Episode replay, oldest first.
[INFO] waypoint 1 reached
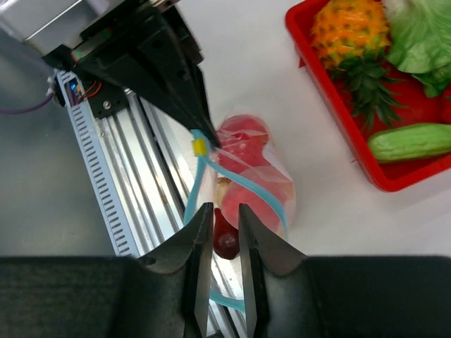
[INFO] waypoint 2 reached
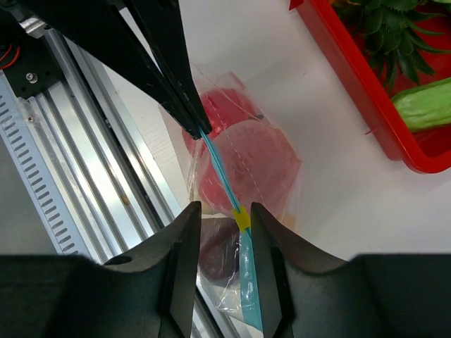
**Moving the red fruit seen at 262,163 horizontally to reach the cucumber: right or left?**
right

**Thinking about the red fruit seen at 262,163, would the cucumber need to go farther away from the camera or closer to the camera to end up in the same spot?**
closer

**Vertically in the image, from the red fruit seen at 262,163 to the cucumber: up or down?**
up

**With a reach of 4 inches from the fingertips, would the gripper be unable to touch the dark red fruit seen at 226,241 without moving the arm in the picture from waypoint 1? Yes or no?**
yes

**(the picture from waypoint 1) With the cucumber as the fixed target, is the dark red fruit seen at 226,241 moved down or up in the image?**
up

